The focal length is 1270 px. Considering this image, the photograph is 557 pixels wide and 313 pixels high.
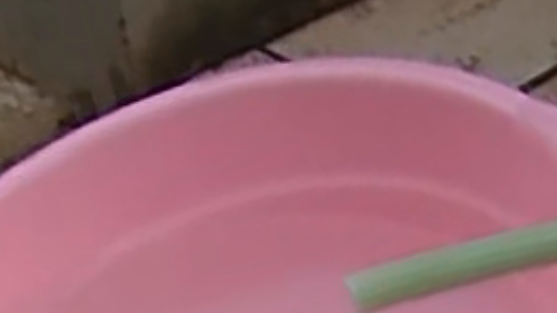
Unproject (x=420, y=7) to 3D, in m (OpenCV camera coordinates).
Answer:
(0.131, -0.139, 1.167)

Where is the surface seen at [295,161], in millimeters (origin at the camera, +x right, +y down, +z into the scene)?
(10, 3, 769)

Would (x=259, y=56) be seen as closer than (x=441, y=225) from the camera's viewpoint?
No

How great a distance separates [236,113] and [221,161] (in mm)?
39

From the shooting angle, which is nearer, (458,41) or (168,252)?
(168,252)

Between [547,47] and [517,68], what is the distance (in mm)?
55

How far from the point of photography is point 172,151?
760 mm

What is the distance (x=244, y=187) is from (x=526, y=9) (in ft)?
1.34

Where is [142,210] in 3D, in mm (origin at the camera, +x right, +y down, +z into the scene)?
(-81, 32, 777)

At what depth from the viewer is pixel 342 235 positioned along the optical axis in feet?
2.60

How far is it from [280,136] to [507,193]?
0.484 ft

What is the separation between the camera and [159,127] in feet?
2.46

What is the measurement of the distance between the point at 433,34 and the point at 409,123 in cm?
38.2

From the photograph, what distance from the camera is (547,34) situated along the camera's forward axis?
1041 millimetres

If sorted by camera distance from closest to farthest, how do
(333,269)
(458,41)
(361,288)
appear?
(361,288) < (333,269) < (458,41)

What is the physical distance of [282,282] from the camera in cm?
81.6

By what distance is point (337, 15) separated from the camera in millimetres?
1110

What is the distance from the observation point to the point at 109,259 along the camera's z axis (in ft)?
2.59

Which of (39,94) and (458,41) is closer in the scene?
(458,41)

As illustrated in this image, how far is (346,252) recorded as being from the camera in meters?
0.80

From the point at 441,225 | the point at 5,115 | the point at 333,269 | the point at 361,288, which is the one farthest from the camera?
the point at 5,115

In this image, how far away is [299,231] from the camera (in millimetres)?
796

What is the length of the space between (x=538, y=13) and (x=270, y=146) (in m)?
0.40
